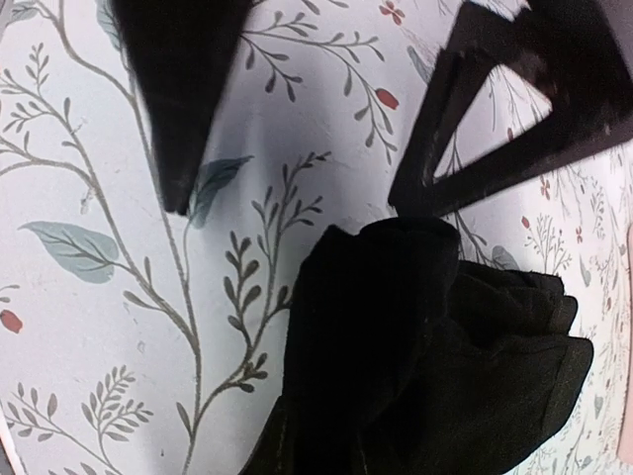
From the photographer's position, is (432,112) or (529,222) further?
(529,222)

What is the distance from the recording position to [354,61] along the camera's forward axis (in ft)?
0.41

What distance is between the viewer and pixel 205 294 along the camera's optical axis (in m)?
0.09

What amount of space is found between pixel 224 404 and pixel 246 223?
0.187ft

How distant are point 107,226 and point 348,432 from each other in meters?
0.09

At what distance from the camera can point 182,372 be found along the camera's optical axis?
3.49 inches

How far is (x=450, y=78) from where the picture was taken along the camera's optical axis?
0.309 feet

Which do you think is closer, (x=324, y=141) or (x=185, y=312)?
(x=185, y=312)

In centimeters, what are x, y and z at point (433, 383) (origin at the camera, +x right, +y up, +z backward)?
(4.3, -5.5, -11.1)

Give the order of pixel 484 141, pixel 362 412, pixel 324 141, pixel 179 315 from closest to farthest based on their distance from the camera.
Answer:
pixel 362 412 < pixel 179 315 < pixel 324 141 < pixel 484 141

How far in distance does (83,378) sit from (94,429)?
1.7 centimetres

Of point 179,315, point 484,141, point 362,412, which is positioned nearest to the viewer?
point 362,412

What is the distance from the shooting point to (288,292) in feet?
0.34

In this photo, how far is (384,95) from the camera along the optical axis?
0.417 feet

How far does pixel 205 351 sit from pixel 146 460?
4.3 cm

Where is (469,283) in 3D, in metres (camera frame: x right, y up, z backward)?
(0.060, -0.019, -0.124)

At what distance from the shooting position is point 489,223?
14.4 centimetres

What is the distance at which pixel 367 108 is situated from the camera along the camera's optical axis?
123 mm

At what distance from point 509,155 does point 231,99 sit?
86 mm

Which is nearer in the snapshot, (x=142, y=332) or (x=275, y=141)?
(x=142, y=332)

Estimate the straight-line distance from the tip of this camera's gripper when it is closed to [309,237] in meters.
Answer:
0.05

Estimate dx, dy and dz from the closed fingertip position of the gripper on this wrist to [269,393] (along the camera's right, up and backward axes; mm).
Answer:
(-17, 2, -5)

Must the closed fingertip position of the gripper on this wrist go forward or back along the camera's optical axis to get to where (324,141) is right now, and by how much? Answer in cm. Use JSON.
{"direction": "forward", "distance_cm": 2.1}

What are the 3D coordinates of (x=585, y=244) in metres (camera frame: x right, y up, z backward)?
(0.190, -0.007, -0.188)

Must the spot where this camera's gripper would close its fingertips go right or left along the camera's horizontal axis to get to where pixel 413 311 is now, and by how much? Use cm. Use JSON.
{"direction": "right", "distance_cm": 2.1}

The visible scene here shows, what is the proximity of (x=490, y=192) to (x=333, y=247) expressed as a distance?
46mm

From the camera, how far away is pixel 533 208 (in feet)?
0.53
